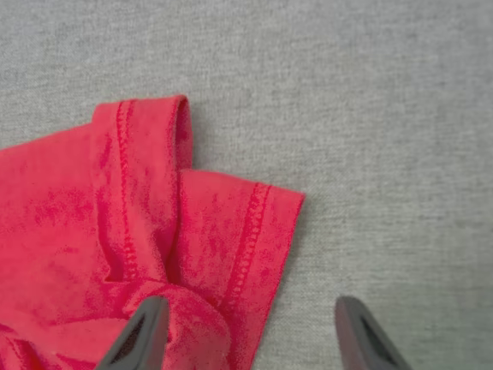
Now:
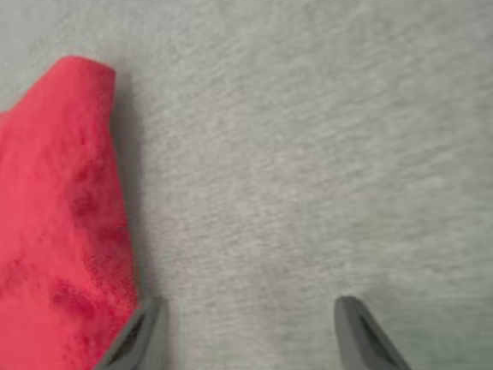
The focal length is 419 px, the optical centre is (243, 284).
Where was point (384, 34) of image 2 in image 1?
[320, 214]
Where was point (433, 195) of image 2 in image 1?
[328, 338]
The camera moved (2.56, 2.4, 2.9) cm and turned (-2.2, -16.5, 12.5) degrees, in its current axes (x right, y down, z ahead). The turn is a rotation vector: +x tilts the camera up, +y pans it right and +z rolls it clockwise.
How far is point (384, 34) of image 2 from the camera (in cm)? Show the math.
Same point in image 1: (320, 214)
Lens distortion: small
With the camera's turn undone = (320, 214) rotated by (2.2, 16.5, -12.5) degrees = (434, 159)
Disparity in y = 159 - 34 = 125 px
Pixels from centre = 159 - 284 = -125 px
Depth = (focal length * move down - pixels from centre * move ahead) / disparity = (419 * 2.4 - (-125) * 2.9) / 125 = (1005.6 - (-362.5)) / 125 = 1368.1 / 125 = 10.9 cm
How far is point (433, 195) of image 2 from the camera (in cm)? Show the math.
Same point in image 1: (328, 338)
Lens distortion: small
With the camera's turn undone = (328, 338) rotated by (2.2, 16.5, -12.5) degrees = (473, 291)
Disparity in y = 291 - 195 = 96 px
Pixels from centre = 291 - 284 = 7 px
Depth = (focal length * move down - pixels from centre * move ahead) / disparity = (419 * 2.4 - 7 * 2.9) / 96 = (1005.6 - 20.3) / 96 = 985.3 / 96 = 10.3 cm
